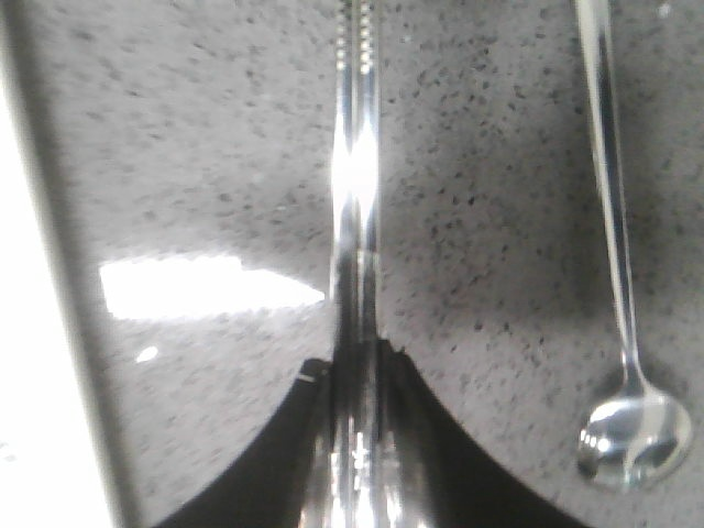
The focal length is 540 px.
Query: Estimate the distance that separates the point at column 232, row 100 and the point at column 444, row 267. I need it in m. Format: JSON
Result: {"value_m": 0.083}
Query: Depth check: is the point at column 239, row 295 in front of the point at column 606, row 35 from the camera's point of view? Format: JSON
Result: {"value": false}
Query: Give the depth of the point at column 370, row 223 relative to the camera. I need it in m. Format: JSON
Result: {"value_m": 0.170}
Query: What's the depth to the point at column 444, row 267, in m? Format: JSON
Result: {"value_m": 0.171}
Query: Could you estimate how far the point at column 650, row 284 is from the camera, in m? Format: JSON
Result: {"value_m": 0.169}
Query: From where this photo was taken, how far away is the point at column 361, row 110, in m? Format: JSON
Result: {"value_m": 0.162}
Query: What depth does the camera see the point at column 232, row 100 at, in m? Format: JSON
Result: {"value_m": 0.163}
